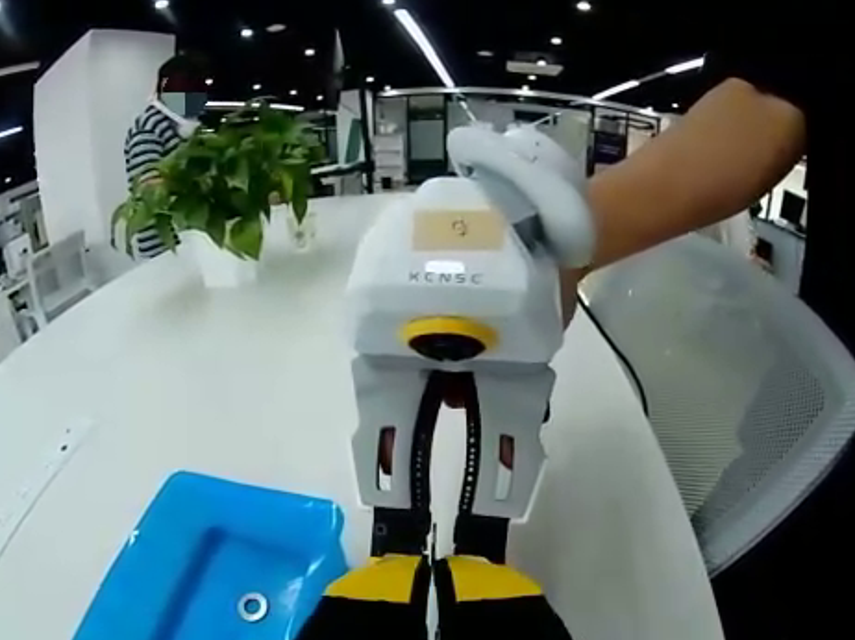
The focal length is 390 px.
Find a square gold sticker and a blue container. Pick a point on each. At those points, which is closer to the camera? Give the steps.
Square gold sticker: at (441, 230), depth ~ 10.2 cm
Blue container: at (213, 541), depth ~ 21.9 cm
Depths: 10.2 < 21.9
Closer to the camera: square gold sticker
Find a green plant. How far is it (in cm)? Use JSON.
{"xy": [219, 184], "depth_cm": 49.8}
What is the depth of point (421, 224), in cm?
10.3
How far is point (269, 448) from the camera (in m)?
0.30
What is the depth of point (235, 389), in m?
0.38
